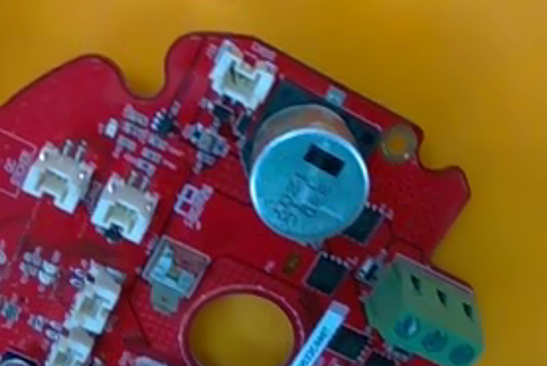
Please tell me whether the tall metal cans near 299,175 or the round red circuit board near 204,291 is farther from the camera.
The more distant is the round red circuit board.
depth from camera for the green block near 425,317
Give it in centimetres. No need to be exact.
The green block near 425,317 sits about 12 cm away.
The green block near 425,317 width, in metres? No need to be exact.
Roughly 0.02 m.
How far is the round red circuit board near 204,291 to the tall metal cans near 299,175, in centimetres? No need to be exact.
I'd say 3 cm.
